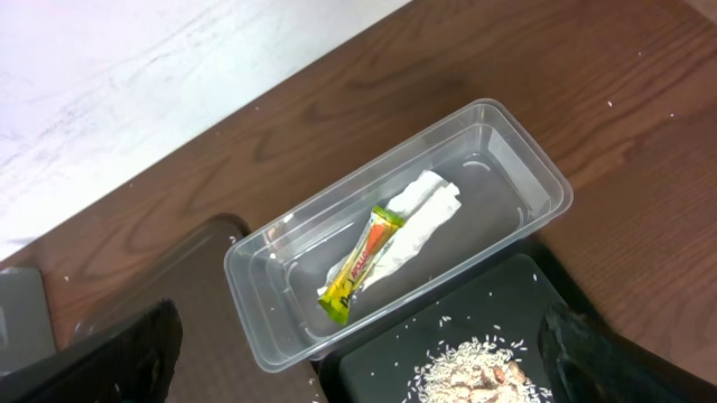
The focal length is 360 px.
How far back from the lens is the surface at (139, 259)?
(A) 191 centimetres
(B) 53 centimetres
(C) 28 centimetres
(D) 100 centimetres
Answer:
(B)
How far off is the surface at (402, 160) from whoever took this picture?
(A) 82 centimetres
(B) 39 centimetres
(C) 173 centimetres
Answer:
(B)
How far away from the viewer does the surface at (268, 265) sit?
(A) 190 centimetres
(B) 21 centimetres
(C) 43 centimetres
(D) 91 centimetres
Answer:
(C)
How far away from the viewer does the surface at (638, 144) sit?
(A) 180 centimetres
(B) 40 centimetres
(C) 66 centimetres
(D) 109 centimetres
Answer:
(B)
